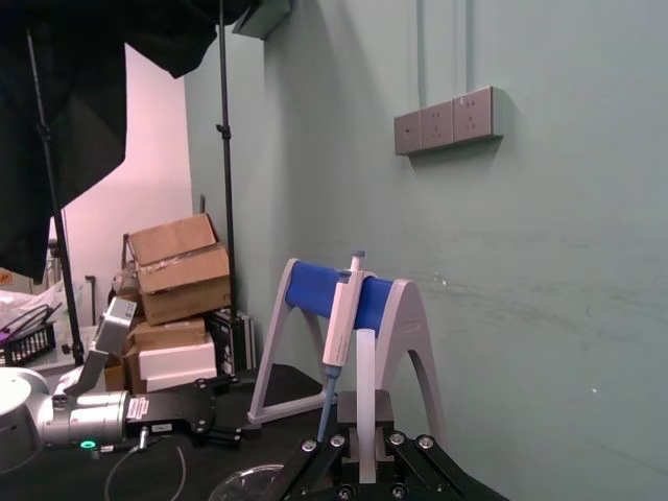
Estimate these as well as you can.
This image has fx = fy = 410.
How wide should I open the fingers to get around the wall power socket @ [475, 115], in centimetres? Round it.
Looks like 9 centimeters.

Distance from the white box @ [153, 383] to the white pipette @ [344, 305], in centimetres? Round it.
Straight line: 148 centimeters.

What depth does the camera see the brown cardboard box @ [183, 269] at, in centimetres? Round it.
It's about 180 centimeters away.

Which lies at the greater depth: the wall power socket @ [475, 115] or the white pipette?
The wall power socket is further.

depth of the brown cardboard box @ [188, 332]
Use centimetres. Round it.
I'd estimate 176 centimeters.

